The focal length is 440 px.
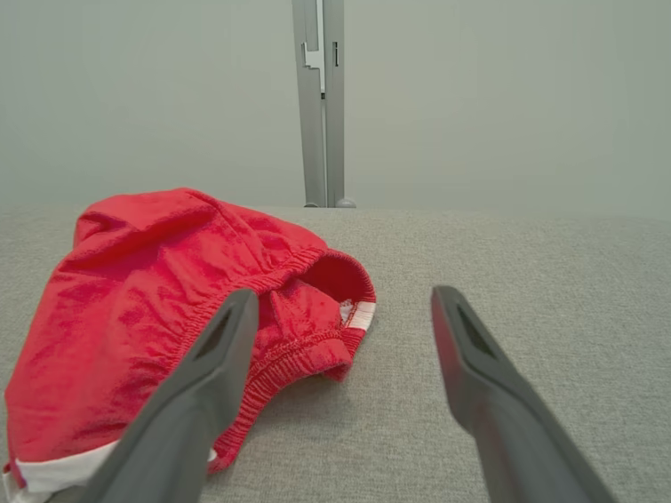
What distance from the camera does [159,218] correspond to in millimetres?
219

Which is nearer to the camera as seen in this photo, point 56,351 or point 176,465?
point 176,465

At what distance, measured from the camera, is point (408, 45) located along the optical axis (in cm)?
60.5

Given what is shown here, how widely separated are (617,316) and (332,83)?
0.491 meters

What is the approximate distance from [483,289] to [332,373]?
0.140 metres

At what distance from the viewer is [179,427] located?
7.1cm

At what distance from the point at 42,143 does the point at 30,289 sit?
53.4 cm

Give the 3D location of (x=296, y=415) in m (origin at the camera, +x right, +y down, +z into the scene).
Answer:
(-0.020, 0.085, 0.223)

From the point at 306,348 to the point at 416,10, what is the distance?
21.44 inches

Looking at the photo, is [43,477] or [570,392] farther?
[570,392]

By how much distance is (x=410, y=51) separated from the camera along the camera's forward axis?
60.8 cm

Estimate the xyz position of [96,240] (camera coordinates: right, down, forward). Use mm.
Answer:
(-119, -6, 214)

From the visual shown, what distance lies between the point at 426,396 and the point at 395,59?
51.7 cm

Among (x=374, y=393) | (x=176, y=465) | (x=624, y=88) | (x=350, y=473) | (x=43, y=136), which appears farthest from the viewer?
(x=43, y=136)

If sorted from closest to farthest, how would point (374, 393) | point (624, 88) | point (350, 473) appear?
point (350, 473)
point (374, 393)
point (624, 88)

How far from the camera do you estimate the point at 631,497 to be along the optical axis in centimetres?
19.0

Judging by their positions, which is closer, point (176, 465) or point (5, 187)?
point (176, 465)

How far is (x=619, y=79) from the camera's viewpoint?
1.935 ft

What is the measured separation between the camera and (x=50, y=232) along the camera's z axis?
1.312 feet

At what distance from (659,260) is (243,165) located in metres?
0.572

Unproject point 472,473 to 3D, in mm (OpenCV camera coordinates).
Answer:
(63, 102, 198)

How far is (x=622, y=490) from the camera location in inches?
7.57

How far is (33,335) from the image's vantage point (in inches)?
7.56
